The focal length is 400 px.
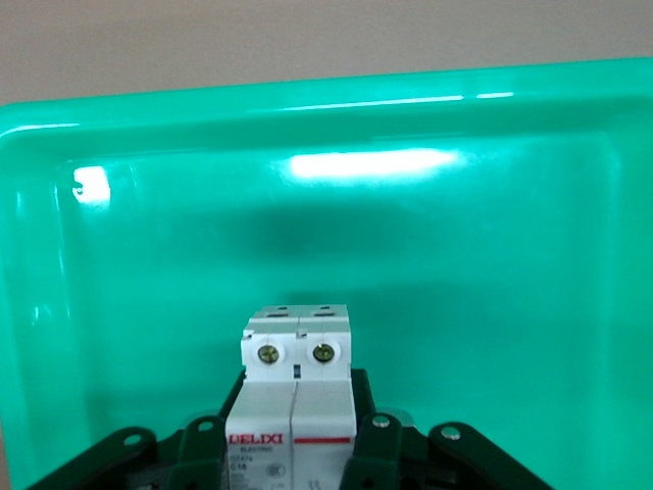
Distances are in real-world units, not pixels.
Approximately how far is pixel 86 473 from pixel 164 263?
0.431ft

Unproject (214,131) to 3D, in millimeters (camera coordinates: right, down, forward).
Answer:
(-54, -54, 185)

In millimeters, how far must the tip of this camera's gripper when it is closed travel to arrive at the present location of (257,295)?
66

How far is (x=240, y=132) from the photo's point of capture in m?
0.19

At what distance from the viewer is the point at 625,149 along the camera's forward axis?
0.18 meters

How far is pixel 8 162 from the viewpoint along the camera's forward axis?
19.0 cm

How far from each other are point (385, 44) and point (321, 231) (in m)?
0.10

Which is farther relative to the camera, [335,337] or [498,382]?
[498,382]

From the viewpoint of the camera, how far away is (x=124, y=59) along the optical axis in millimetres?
200

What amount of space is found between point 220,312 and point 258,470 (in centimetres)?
11.5

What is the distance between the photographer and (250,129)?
0.18m

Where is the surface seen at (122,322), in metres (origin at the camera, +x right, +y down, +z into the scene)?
(-0.116, 0.042, 0.221)

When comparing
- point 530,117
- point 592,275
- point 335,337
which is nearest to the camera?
point 335,337

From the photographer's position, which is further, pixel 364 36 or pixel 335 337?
pixel 364 36

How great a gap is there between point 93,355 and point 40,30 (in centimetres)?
17.6

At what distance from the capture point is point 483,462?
0.313ft

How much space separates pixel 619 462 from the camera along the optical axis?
0.665 feet

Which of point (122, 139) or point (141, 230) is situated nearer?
point (122, 139)

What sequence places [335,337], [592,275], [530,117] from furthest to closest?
[592,275], [530,117], [335,337]

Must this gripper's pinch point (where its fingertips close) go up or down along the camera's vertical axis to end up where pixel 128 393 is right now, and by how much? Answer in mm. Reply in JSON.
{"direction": "down", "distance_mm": 26}

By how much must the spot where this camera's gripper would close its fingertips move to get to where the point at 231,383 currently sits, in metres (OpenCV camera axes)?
(-0.044, 0.017, 0.058)

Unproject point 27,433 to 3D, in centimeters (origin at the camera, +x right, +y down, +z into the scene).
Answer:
(-15.7, 9.7, 20.4)

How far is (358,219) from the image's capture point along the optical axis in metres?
0.20

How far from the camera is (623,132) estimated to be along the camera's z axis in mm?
179

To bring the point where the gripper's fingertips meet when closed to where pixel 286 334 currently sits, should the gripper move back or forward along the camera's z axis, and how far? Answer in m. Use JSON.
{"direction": "back", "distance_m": 0.032}

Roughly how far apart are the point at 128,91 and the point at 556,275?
0.24 meters
